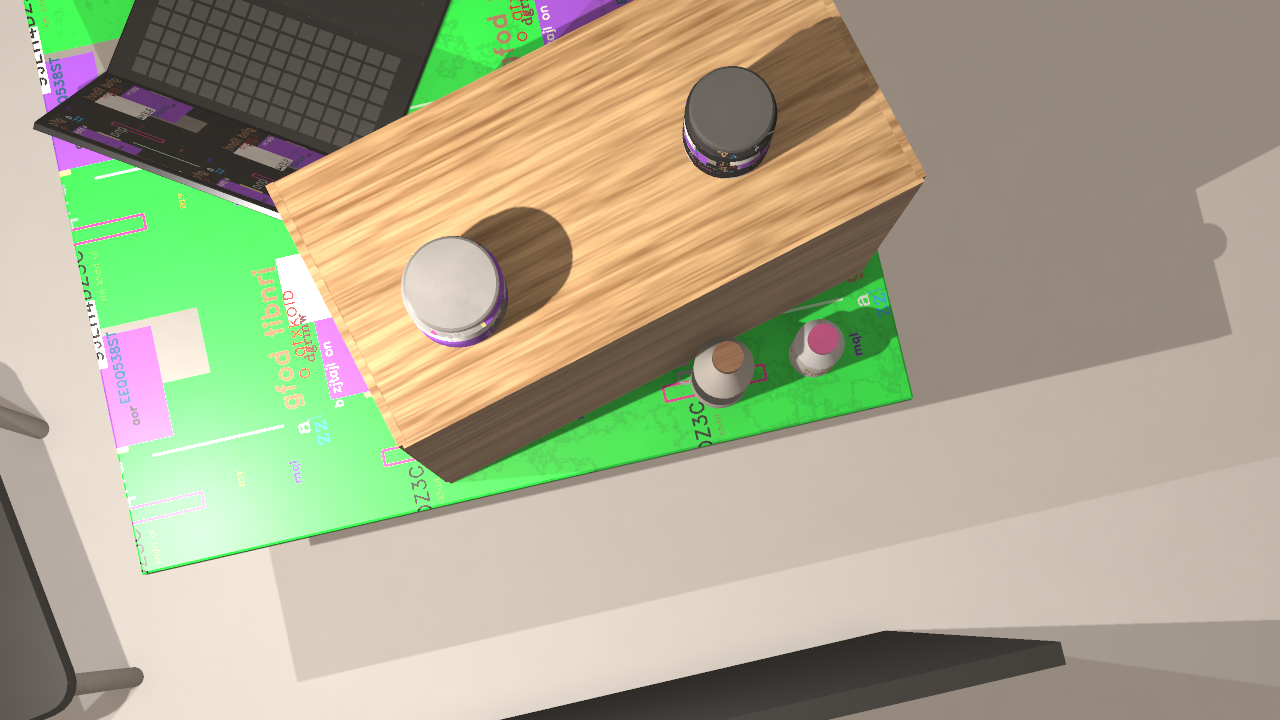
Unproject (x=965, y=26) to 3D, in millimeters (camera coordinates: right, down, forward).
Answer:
(476, -487, 3536)

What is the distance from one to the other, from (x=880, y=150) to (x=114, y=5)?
0.968 meters

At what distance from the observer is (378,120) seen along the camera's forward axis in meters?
2.558

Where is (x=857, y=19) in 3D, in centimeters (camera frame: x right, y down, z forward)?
(31.8, -49.8, 353.6)

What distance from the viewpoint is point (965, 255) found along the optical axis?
350.0cm

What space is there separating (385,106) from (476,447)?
458 millimetres

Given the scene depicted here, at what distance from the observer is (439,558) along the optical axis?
11.319ft

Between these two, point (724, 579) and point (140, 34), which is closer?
point (140, 34)

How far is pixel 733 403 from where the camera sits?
252.6 cm

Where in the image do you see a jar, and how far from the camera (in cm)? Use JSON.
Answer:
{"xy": [455, 291], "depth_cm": 190.9}

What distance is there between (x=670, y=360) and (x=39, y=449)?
1370mm

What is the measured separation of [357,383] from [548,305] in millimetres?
585

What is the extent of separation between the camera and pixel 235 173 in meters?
2.428

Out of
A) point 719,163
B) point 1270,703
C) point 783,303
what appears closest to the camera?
point 719,163

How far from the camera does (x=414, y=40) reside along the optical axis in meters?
2.568

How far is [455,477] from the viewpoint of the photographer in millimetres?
2483

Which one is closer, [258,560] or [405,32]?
[405,32]

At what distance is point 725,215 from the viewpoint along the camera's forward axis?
2.013 m
